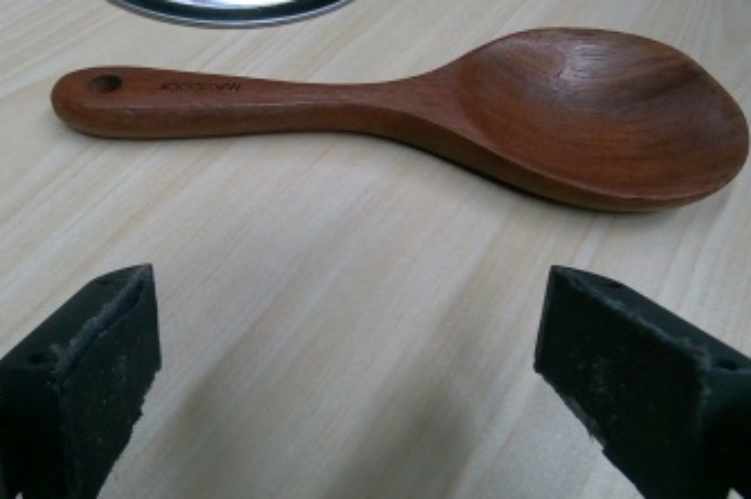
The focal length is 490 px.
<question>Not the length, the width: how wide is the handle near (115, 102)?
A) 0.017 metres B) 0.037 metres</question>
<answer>A) 0.017 metres</answer>
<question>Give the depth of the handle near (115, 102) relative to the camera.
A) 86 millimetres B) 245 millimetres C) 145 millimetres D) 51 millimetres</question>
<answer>C) 145 millimetres</answer>
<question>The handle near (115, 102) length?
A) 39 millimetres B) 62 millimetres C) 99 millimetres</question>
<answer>C) 99 millimetres</answer>
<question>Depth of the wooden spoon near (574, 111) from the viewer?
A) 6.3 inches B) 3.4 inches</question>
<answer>A) 6.3 inches</answer>
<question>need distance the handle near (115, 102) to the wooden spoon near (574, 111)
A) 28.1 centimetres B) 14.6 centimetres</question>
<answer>B) 14.6 centimetres</answer>
